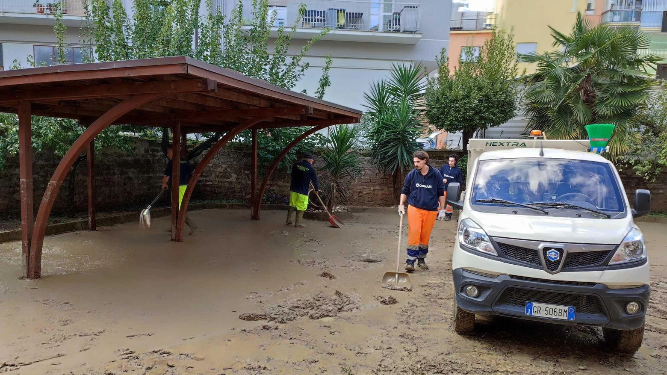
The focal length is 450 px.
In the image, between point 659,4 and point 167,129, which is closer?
point 167,129

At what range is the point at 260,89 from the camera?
614 centimetres

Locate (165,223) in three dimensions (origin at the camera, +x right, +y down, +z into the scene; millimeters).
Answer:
(-3962, 848, 10531)

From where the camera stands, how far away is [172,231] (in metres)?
8.55

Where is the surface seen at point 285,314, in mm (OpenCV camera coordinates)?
(-542, 1442, 5066)

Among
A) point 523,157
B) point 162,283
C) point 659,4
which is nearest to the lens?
point 523,157

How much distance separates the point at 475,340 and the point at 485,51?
1176 cm

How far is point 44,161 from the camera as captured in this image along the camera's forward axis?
9.62 m

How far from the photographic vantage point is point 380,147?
13.9 meters

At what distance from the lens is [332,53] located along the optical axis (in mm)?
17938

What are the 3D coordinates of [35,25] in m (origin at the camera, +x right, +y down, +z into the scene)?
(-11.49, -6.23, 17.20)

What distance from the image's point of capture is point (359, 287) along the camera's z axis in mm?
6230

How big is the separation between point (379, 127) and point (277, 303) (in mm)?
9183

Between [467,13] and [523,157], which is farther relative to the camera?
[467,13]

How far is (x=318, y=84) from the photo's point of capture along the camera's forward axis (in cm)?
1805

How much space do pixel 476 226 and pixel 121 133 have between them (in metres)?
9.80

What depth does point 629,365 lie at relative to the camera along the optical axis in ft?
13.2

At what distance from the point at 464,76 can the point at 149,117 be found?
913 centimetres

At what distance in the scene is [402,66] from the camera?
57.3 feet

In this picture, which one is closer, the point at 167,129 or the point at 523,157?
the point at 523,157

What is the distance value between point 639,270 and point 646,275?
4.2 inches

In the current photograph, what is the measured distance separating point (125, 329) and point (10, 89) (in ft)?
12.6

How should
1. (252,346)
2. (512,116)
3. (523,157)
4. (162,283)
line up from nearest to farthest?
(252,346) → (523,157) → (162,283) → (512,116)
